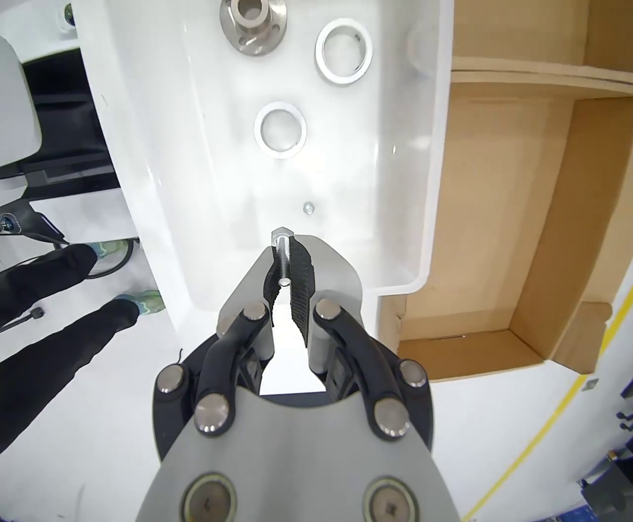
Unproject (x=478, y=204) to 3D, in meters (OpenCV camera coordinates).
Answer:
(0.200, -0.055, 0.262)

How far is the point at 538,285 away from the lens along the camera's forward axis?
0.952ft

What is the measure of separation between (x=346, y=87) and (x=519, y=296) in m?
0.36

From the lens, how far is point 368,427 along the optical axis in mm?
56

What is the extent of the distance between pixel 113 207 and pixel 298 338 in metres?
0.58

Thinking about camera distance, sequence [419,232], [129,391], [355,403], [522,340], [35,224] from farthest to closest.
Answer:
1. [129,391]
2. [35,224]
3. [522,340]
4. [419,232]
5. [355,403]

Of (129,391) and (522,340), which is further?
(129,391)

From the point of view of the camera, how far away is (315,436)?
0.06 metres

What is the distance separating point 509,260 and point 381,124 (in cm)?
24.4

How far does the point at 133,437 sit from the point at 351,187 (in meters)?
2.37

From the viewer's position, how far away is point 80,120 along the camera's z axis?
1.703 ft

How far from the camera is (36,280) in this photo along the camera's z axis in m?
0.71

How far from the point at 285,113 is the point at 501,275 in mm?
334

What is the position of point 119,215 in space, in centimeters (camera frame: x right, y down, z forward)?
(-47.3, -9.4, 60.9)

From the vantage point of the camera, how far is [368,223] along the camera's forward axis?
0.27 meters

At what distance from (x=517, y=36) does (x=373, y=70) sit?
142 millimetres

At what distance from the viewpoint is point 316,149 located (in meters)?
0.24

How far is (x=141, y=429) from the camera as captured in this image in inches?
63.19

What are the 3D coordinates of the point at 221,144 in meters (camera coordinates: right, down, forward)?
(-0.082, -0.106, 0.235)

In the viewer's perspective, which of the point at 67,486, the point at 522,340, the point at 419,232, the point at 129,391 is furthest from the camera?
the point at 67,486

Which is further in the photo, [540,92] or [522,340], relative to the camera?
[522,340]

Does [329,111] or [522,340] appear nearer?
[329,111]

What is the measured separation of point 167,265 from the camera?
0.28 metres
